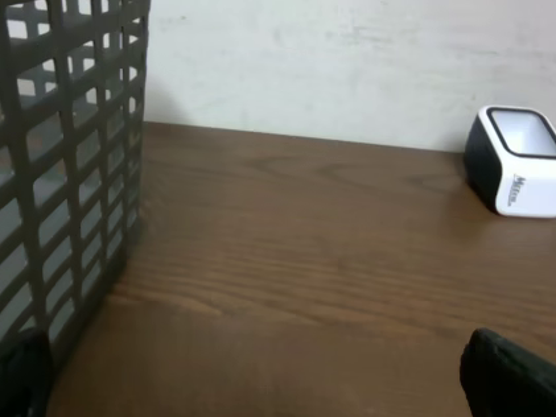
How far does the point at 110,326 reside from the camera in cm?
29.7

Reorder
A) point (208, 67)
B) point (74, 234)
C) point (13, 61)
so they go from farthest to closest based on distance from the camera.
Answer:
1. point (208, 67)
2. point (74, 234)
3. point (13, 61)

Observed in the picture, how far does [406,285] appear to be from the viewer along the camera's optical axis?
369 millimetres

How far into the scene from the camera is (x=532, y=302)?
0.37 metres

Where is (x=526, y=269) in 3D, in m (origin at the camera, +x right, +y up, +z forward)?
(0.228, -0.056, 0.405)

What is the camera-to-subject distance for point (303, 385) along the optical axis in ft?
0.91

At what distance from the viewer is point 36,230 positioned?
0.600ft

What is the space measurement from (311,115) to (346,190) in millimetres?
152

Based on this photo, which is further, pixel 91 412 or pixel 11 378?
pixel 91 412

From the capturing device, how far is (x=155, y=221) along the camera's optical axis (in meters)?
0.41

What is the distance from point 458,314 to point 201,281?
0.677 ft

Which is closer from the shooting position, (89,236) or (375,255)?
(89,236)

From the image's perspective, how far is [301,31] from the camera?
53.5 cm

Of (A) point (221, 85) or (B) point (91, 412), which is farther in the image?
(A) point (221, 85)

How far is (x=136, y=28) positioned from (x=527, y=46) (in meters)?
0.49

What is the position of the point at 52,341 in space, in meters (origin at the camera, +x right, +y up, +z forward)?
(-0.125, -0.073, 0.230)

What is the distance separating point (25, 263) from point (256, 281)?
19.8 cm

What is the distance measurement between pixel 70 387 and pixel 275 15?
1.502 ft

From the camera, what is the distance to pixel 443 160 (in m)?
0.59

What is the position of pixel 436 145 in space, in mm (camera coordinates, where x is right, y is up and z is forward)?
(221, 88, 612)

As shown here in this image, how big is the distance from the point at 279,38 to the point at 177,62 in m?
0.14

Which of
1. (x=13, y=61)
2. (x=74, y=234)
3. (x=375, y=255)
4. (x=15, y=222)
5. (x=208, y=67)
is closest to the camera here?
(x=13, y=61)

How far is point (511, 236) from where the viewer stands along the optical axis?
17.69 inches
